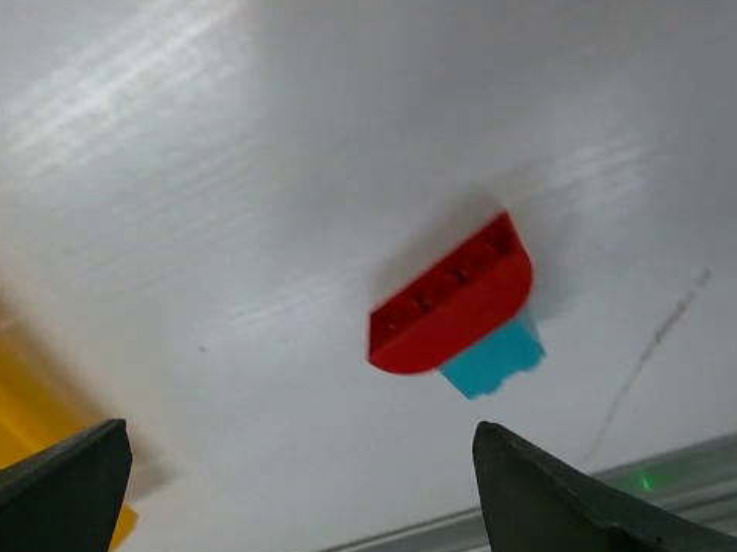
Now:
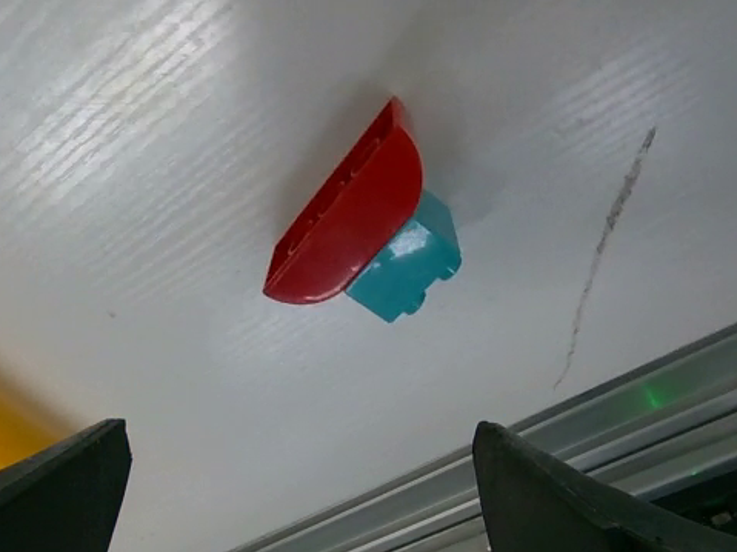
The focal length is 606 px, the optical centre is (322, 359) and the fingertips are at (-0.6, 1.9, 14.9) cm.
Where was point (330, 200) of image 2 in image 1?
[440, 291]
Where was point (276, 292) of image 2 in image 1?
[378, 361]
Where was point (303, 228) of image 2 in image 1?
[407, 307]
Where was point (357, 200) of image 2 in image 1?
[473, 299]
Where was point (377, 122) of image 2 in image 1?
[489, 230]
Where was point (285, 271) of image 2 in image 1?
[393, 344]
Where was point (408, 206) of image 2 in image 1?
[513, 310]
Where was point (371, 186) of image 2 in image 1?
[489, 291]
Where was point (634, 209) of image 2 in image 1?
[679, 332]
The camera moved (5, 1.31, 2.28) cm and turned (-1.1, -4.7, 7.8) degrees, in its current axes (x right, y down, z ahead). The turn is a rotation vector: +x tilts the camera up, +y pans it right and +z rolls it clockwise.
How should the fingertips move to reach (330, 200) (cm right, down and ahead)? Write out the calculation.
Same point in image 1: (440, 291)
Lens distortion: small
Without the rotation = (440, 291) rotated by (1.1, 4.7, -7.8) degrees = (481, 259)
Parallax in x = 481 − 330 = 151 px
Pixels from centre = 481 − 322 = 159 px
Depth = (focal length × move right − pixels from centre × move ahead) / parallax = (606 × 5 − 159 × 2.28) / 151 = (3030 − 362.52) / 151 = 2667.48 / 151 = 17.7 cm
Right of the camera = (x − centre x) × depth / focal length = (330 − 322) × 17.7 / 606 = 0.2 cm
Down from the camera = (y − centre y) × depth / focal length = (200 − 359) × 17.7 / 606 = -4.6 cm
Offset = (right, down, depth) − fingertips = (0.2, -4.6, 17.7) − (-0.6, 1.9, 14.9) = (0.8, -6.5, 2.8) cm
Between the fingers? no
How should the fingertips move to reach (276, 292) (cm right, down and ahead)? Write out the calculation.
Same point in image 1: (378, 361)
Lens distortion: small
Without the rotation = (378, 361) rotated by (1.1, 4.7, -7.8) degrees = (427, 338)
Parallax in x = 427 − 276 = 151 px
Pixels from centre = 427 − 322 = 105 px
Depth = (focal length × move right − pixels from centre × move ahead) / parallax = (606 × 5 − 105 × 2.28) / 151 = (3030 − 239.4) / 151 = 2790.6 / 151 = 18.5 cm
Right of the camera = (x − centre x) × depth / focal length = (276 − 322) × 18.5 / 606 = -1.4 cm
Down from the camera = (y − centre y) × depth / focal length = (292 − 359) × 18.5 / 606 = -2.0 cm
Offset = (right, down, depth) − fingertips = (-1.4, -2.0, 18.5) − (-0.6, 1.9, 14.9) = (-0.8, -3.9, 3.6) cm
Between the fingers? no
